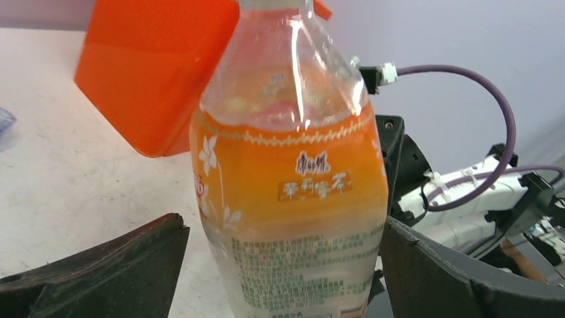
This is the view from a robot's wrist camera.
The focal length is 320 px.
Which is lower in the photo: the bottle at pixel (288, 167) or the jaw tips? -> the jaw tips
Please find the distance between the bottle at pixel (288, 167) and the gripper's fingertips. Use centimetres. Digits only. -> 5.3
